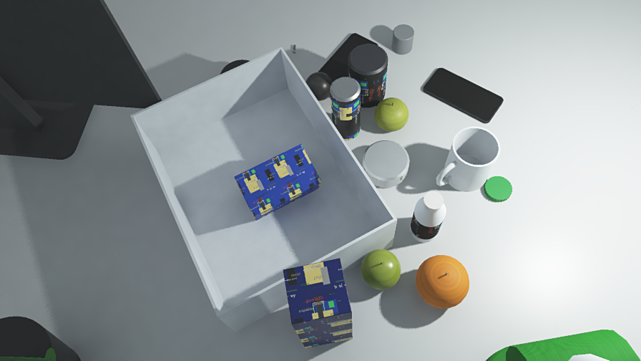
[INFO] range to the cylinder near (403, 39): 1014 mm
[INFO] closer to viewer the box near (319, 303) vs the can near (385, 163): The box
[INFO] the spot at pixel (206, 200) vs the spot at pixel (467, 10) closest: The spot at pixel (206, 200)
